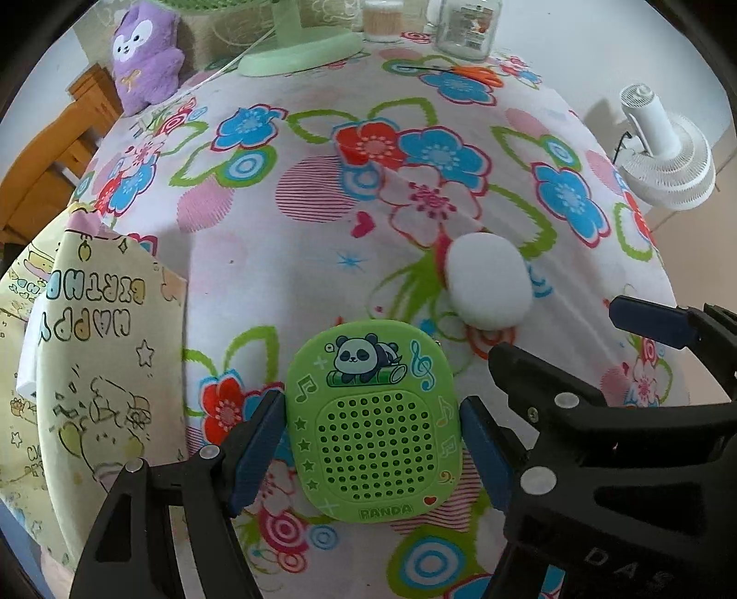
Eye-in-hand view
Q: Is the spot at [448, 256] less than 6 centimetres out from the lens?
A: no
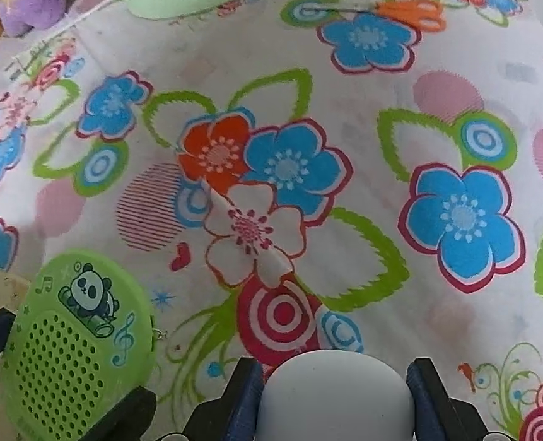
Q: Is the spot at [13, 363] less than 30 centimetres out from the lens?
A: yes
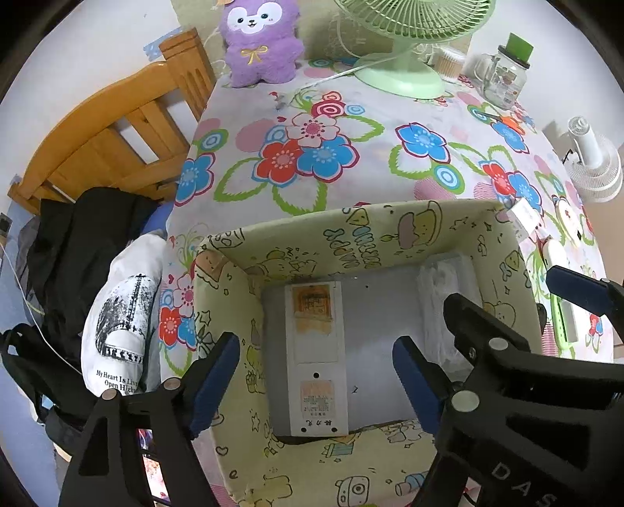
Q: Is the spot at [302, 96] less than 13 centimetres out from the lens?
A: no
